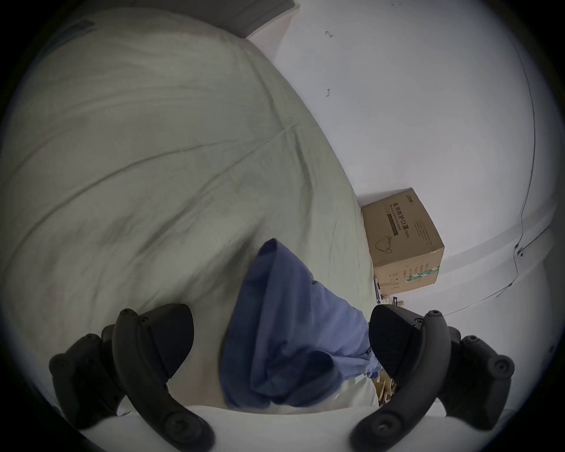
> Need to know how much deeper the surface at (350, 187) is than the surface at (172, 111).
by 37.6 in
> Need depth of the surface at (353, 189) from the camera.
Somewhere near 48.7 in.
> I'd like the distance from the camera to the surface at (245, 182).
Roughly 7.0 in from the viewpoint.
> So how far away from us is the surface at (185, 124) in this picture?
Roughly 4.9 in.
